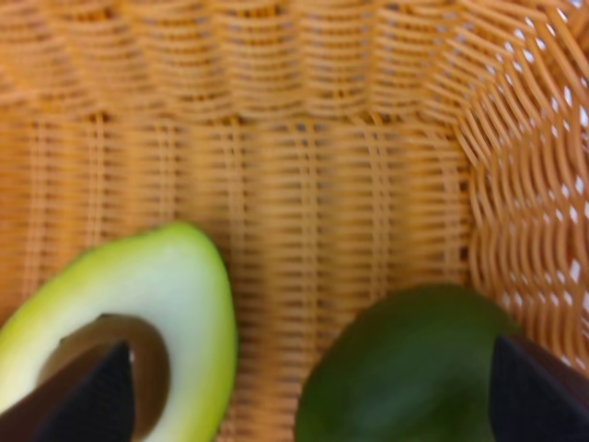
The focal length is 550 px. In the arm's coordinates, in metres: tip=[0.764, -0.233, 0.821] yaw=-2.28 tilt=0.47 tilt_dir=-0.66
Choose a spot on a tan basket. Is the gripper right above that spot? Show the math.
Tan basket: at (363, 149)
Spot straight below the gripper: (310, 322)
Error right in the picture ≈ 0.021 m
Error up in the picture ≈ 0.066 m
Picture right, in the arm's axes = (cos(yaw), sin(yaw)) = (cos(-2.28), sin(-2.28)) = (-0.651, -0.759)
Picture up, in the arm's axes = (-sin(yaw), cos(yaw)) = (0.759, -0.651)
Move = error right * picture right + error up * picture up = 0.021 * (-0.651, -0.759) + 0.066 * (0.759, -0.651) = (0.036, -0.059) m
New position = tip + move = (0.764, -0.233) + (0.036, -0.059) = (0.800, -0.292) m
Length of the move = sqrt(0.036^2 + (-0.059)^2) = 0.069 m
Lined up (within 0.02 m)? 0.069 >= 0.02, so no
